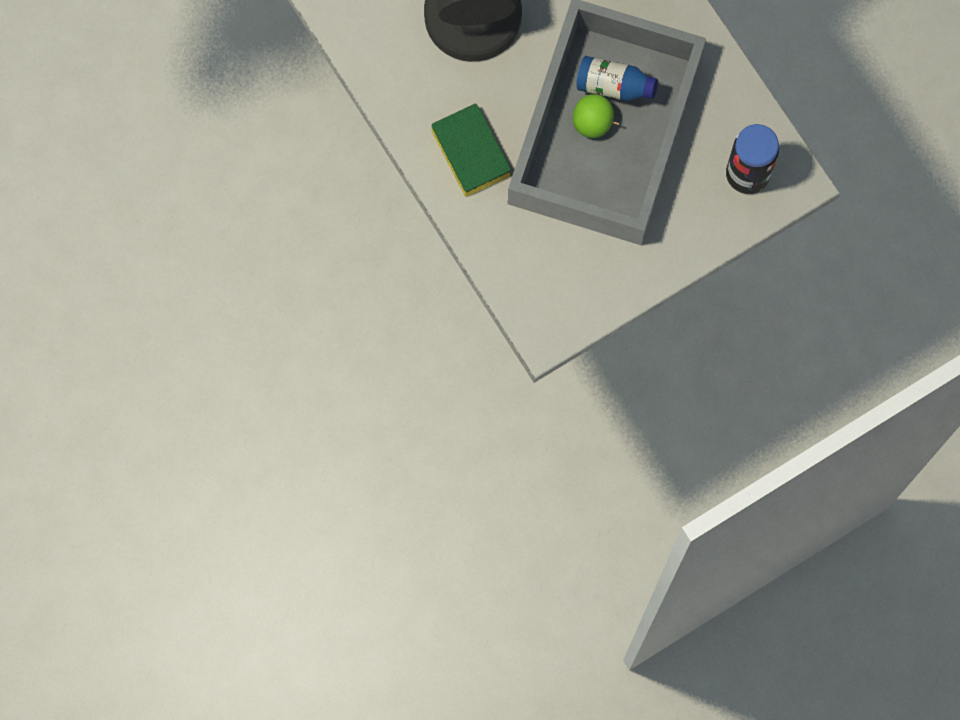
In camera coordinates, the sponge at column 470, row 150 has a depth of 3.7 m.
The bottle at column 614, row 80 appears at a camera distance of 3.7 m.
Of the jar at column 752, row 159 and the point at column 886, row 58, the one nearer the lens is the jar at column 752, row 159.
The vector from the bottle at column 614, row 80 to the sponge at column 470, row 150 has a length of 0.2 m.
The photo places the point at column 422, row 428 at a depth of 4.5 m.
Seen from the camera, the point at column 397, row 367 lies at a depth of 4.6 m.
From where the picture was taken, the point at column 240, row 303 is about 4.6 m away.
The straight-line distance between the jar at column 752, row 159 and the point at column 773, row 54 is 1.2 m.
